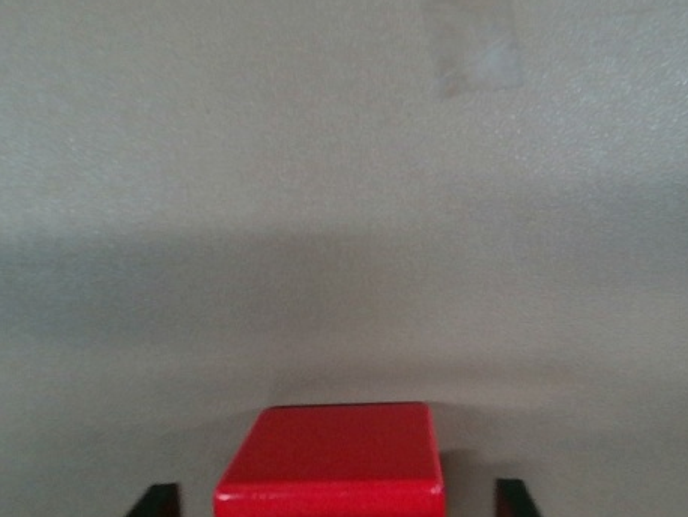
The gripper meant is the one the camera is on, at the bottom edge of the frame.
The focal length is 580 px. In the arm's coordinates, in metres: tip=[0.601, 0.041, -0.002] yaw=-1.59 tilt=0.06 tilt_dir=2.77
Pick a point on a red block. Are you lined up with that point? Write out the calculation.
Red block: pixel (331, 511)
Spot straight below the gripper: (340, 497)
Gap right in the picture ≈ 0.002 m
Gap up in the picture ≈ 0.019 m (measured parallel to the ground, though from here the point appears below the landing spot)
Picture right, in the arm's axes = (cos(yaw), sin(yaw)) = (cos(-1.59), sin(-1.59)) = (-0.019, -1.000)
Picture up, in the arm's axes = (-sin(yaw), cos(yaw)) = (1.000, -0.019)
Move = gap right × picture right + gap up × picture up = 0.002 × (-0.019, -1.000) + 0.019 × (1.000, -0.019) = (0.019, -0.002) m
Goal = tip + move = (0.601, 0.041) + (0.019, -0.002) = (0.620, 0.039) m
Distance to move = √(0.019² + (-0.002)²) = 0.019 m
Lined up (within 0.02 m)? 0.019 < 0.02, so yes
